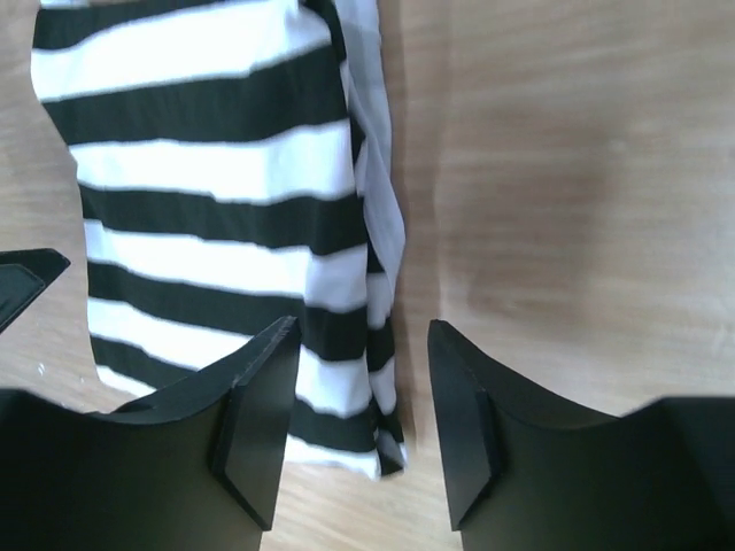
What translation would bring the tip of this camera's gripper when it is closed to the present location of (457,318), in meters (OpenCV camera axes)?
(0.035, -0.002, 0.013)

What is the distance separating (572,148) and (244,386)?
4.17 inches

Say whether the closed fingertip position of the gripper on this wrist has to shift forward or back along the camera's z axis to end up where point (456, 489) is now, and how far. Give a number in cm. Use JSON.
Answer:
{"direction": "back", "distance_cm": 4.8}

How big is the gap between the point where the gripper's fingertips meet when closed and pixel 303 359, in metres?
0.033

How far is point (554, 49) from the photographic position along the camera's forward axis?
0.389 feet

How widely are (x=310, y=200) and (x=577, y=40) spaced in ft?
0.280

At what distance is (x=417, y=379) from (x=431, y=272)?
0.048 meters

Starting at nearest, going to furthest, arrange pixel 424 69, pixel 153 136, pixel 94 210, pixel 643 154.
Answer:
pixel 643 154 → pixel 424 69 → pixel 153 136 → pixel 94 210

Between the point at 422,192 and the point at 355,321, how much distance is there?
0.164 ft

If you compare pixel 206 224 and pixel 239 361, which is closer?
pixel 239 361

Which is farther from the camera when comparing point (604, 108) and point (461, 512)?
point (604, 108)

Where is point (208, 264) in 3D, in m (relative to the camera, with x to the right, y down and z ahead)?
(-0.065, -0.004, 0.182)

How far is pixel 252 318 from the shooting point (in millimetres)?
179

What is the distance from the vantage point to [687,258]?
0.393 feet

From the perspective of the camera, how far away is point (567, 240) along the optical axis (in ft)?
0.439

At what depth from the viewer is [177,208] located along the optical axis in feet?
0.584

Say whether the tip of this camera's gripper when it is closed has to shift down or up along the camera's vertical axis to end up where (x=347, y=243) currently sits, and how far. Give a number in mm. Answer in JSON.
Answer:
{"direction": "up", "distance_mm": 28}

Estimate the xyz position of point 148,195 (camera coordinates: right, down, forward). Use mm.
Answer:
(-91, -33, 184)

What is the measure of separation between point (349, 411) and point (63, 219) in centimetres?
23.4

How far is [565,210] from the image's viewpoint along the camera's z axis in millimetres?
131

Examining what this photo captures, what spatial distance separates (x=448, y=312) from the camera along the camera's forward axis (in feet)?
0.536

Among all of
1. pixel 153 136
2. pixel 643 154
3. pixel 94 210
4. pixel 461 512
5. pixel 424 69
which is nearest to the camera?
pixel 461 512

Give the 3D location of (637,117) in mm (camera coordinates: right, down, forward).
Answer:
(69, -41, 115)

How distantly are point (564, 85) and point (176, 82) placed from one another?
0.398 ft

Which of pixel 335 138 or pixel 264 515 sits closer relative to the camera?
pixel 264 515

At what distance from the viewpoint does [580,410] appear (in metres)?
0.076

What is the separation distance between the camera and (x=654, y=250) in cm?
12.3
